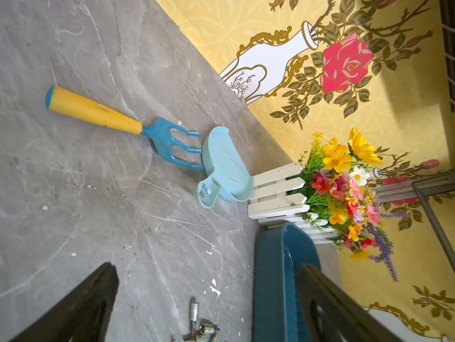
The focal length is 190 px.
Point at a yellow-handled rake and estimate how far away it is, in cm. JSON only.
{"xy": [65, 102], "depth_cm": 20.0}
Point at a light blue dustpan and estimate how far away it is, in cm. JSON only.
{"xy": [228, 181], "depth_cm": 38.6}
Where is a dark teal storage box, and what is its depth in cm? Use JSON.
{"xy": [272, 318], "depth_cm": 28.9}
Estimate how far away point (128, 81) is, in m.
0.292
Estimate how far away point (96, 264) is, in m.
0.196
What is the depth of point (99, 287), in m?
0.084
